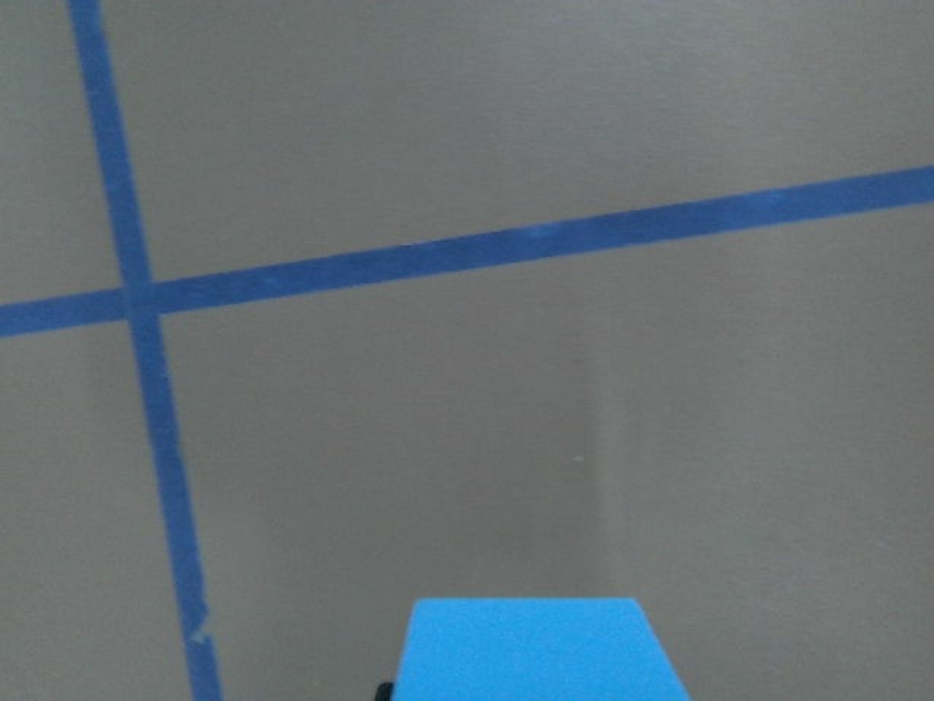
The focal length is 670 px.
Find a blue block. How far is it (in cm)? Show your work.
Position in the image: (472, 649)
Endpoints: (404, 649), (661, 649)
Span in pixels = 661 - 404 = 257 px
Real span: about 4.9 cm
Depth = focal length * real span / span in pixels = 670 * 4.9 / 257 = 12.8 cm
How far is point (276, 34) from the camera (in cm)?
20.5
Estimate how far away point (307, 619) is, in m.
0.211
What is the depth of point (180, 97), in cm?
20.8
